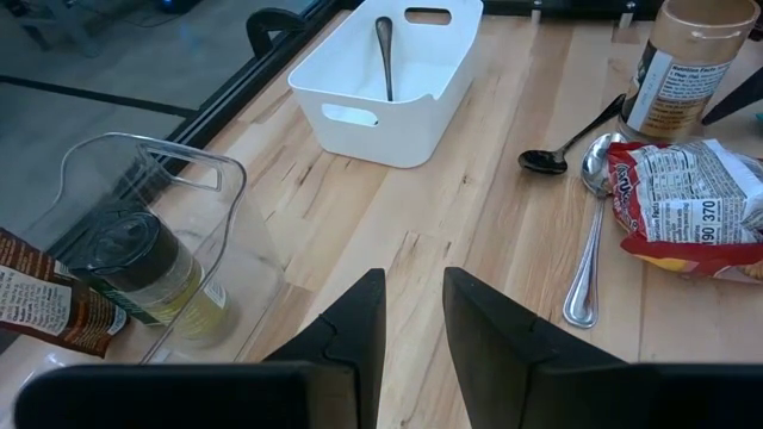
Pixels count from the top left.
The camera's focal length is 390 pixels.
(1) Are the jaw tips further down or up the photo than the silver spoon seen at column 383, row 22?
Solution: down
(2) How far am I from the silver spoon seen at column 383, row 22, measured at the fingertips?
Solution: 428 millimeters
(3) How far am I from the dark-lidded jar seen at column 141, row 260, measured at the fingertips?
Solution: 177 millimeters
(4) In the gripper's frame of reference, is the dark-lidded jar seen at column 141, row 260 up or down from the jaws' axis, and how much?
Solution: 39 millimeters down
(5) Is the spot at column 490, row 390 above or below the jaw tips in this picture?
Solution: below
